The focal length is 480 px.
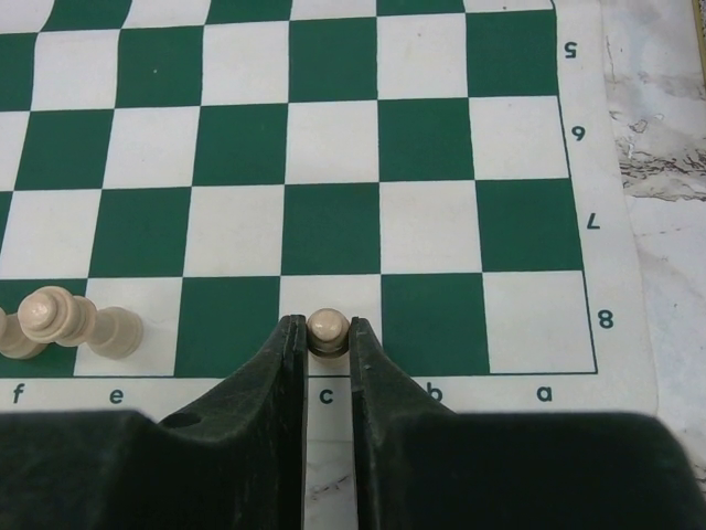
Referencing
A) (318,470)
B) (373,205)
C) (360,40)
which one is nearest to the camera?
(318,470)

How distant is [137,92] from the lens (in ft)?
0.663

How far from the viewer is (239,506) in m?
0.058

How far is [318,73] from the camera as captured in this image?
0.202 m

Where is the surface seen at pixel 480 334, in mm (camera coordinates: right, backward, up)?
(45, -170, -24)

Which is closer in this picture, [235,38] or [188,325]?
[188,325]

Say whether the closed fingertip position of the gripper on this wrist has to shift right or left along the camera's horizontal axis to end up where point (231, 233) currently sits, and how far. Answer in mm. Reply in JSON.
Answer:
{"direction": "left", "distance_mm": 40}

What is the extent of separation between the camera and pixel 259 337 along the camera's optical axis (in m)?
0.172

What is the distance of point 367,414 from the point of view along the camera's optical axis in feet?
0.251

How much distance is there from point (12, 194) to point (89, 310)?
86 millimetres

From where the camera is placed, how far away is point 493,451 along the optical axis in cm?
3.3

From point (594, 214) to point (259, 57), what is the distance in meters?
0.150

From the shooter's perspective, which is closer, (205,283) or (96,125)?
(205,283)

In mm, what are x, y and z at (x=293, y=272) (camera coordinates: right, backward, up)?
(-22, -178, -3)

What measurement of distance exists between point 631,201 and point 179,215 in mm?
174

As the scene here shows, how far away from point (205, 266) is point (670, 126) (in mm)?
191

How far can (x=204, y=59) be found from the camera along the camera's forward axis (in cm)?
20.5

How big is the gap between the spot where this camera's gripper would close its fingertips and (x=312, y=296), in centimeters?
2.9

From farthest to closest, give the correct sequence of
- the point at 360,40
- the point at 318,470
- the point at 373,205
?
1. the point at 360,40
2. the point at 373,205
3. the point at 318,470

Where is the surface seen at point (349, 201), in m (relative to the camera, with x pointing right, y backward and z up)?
(-0.002, -0.185, 0.024)

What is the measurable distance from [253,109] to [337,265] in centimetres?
7.6

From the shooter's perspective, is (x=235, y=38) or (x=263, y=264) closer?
(x=263, y=264)

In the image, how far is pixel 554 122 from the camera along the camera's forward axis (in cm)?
19.2

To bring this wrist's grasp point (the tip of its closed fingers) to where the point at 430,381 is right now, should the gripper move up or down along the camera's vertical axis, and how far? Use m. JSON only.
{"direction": "down", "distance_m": 0.020}

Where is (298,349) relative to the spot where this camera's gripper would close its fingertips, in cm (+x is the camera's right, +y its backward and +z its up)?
(-0.6, 3.4, 0.0)

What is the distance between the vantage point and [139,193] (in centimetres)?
18.9

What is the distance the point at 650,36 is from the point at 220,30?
0.185 m
